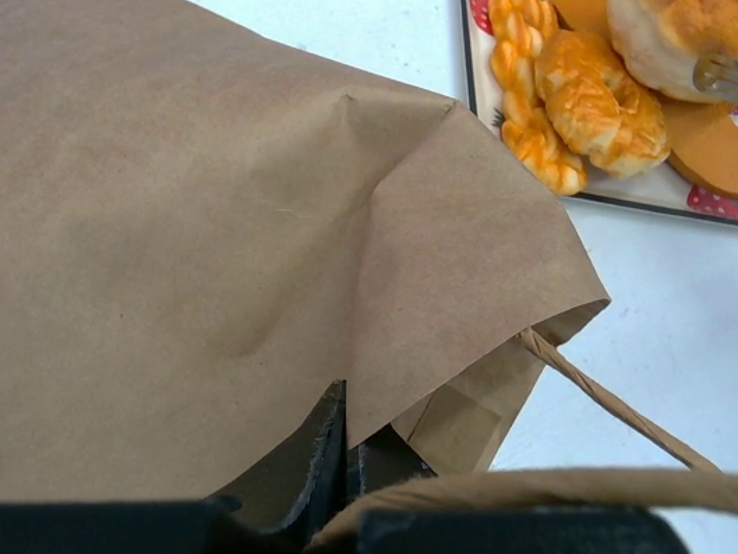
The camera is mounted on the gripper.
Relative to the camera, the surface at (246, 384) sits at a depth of twenty-six centimetres.
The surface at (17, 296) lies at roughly twenty-six centimetres from the camera.
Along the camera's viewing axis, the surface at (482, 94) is forty-six centimetres out.
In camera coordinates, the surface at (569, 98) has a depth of forty centimetres.
